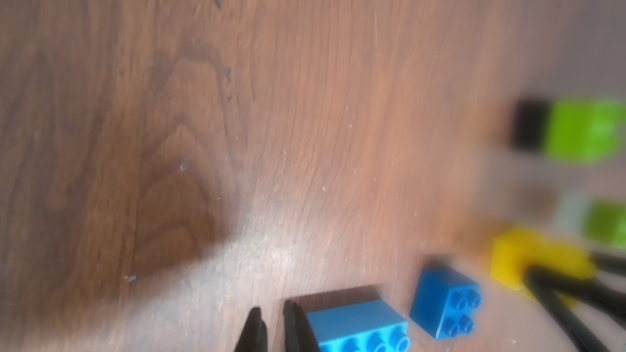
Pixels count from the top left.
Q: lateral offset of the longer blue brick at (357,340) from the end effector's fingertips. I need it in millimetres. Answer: right: 37
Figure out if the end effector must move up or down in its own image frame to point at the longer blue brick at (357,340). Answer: down
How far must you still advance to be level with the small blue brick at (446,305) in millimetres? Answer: 45
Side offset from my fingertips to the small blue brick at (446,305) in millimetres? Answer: right: 96
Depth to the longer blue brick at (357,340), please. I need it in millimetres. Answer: 135
